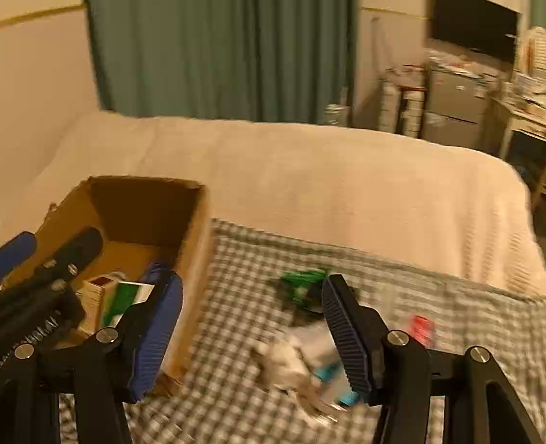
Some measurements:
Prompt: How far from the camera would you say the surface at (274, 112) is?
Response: 96.7 in

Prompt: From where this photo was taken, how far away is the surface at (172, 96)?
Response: 56.5 in

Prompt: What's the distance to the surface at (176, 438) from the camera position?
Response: 9.9 in

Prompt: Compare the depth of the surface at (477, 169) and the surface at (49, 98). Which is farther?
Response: the surface at (49, 98)

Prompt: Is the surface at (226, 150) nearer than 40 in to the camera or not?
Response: yep

